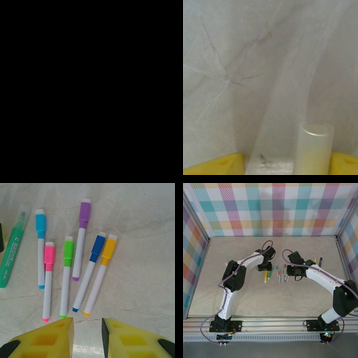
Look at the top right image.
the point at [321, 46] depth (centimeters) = 8
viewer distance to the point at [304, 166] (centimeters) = 8
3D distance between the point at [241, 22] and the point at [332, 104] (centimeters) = 5
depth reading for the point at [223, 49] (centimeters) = 8
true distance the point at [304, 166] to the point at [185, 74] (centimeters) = 7
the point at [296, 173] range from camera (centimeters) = 9
